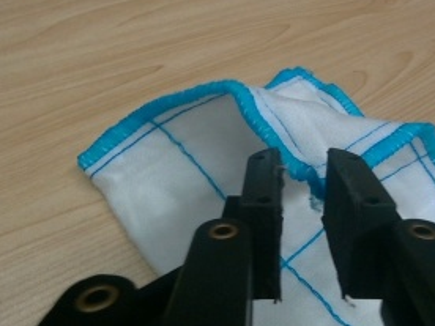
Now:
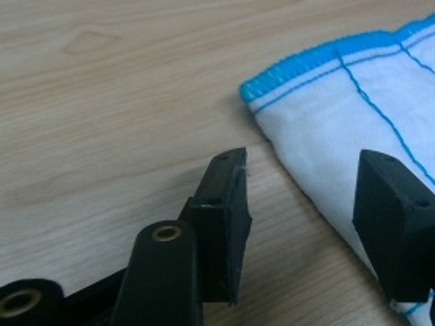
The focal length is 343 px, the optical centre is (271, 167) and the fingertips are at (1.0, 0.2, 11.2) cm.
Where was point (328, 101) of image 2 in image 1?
[148, 160]
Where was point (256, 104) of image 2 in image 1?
[88, 172]
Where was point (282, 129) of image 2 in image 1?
[111, 190]
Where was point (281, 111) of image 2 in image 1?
[107, 175]
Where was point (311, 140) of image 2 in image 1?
[135, 196]
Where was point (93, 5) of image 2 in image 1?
out of view
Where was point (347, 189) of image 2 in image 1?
[163, 234]
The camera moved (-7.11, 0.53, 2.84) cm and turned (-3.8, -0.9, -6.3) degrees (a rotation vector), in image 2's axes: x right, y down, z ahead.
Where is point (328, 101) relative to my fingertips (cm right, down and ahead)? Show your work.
In image 1: (148, 160)
Lens distortion: small
With the camera's turn undone = (148, 160) rotated by (3.8, 0.9, 6.3) degrees = (156, 124)
Disparity in x = 156 - 328 = -172 px
Pixels from centre = 156 - 271 = -115 px
Depth = (focal length * move right - pixels from centre * move ahead) / disparity = (343 * (-7.11) - (-115) * 2.84) / (-172) = (-2438.73 - (-326.6)) / (-172) = -2112.13 / (-172) = 12.3 cm
Right of the camera = (x - centre x) * depth / focal length = (328 - 271) * 12.3 / 343 = 2.0 cm
Down from the camera = (y - centre y) * depth / focal length = (101 - 167) * 12.3 / 343 = -2.4 cm
Offset = (right, down, depth) - fingertips = (2.0, -2.4, 12.3) - (1.0, 0.2, 11.2) = (1.0, -2.6, 1.1) cm
Between the fingers? no
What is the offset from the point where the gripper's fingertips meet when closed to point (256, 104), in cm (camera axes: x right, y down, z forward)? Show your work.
In image 1: (88, 172)
Lens distortion: small
With the camera's turn undone = (88, 172) rotated by (3.8, 0.9, 6.3) degrees = (96, 130)
Disparity in x = 96 - 256 = -160 px
Pixels from centre = 96 - 271 = -175 px
Depth = (focal length * move right - pixels from centre * move ahead) / disparity = (343 * (-7.11) - (-175) * 2.84) / (-160) = (-2438.73 - (-497)) / (-160) = -1941.73 / (-160) = 12.1 cm
Right of the camera = (x - centre x) * depth / focal length = (256 - 271) * 12.1 / 343 = -0.5 cm
Down from the camera = (y - centre y) * depth / focal length = (104 - 167) * 12.1 / 343 = -2.2 cm
Offset = (right, down, depth) - fingertips = (-0.5, -2.2, 12.1) - (1.0, 0.2, 11.2) = (-1.5, -2.4, 0.9) cm
Between the fingers? no
